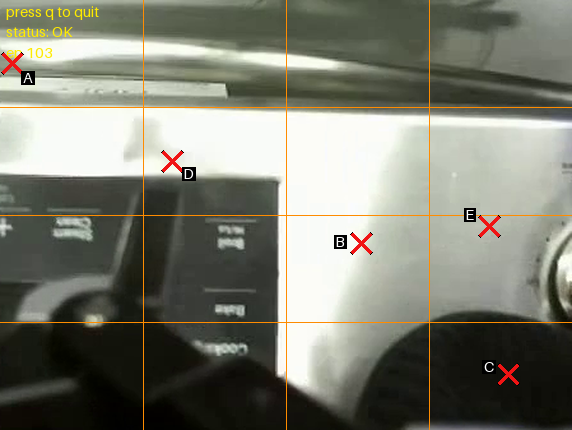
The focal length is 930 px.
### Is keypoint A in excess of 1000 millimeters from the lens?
No

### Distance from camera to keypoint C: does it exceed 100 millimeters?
Yes

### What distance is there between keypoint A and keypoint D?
137 millimeters

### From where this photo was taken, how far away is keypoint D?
377 millimeters

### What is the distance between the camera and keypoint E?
387 millimeters

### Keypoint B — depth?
383 millimeters

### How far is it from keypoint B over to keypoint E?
54 millimeters

